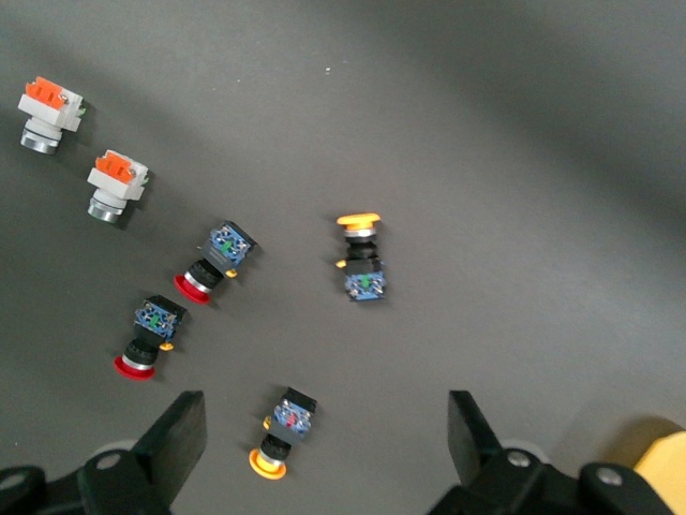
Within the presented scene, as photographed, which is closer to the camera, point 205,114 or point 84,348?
point 205,114

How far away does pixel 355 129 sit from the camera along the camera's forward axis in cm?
39.0

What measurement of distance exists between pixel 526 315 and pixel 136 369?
0.379 m

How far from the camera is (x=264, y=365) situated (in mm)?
416

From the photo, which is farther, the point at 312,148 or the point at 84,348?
the point at 84,348

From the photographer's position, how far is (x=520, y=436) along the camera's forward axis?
414 millimetres

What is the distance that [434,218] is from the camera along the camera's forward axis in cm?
39.6

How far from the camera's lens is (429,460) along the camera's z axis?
1.379 feet

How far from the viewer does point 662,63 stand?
0.375 m

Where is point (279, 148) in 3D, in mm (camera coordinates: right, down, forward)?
(-63, -105, 394)

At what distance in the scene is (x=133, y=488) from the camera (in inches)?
3.52

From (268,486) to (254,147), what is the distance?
345 millimetres

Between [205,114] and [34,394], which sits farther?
[34,394]

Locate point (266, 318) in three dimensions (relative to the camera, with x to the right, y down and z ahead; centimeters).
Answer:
(-7.9, 5.8, 41.0)

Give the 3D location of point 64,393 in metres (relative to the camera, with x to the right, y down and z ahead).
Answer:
(-0.291, 0.139, 0.425)

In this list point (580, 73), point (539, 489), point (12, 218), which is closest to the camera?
point (539, 489)

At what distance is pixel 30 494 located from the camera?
9.4 cm

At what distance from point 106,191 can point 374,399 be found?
0.323m

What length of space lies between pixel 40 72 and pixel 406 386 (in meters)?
0.467

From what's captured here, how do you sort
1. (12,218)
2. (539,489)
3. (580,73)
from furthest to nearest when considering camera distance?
(12,218) > (580,73) > (539,489)

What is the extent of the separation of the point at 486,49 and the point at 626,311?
0.282 metres

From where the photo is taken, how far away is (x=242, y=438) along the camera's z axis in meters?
0.425

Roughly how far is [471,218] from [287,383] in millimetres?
243
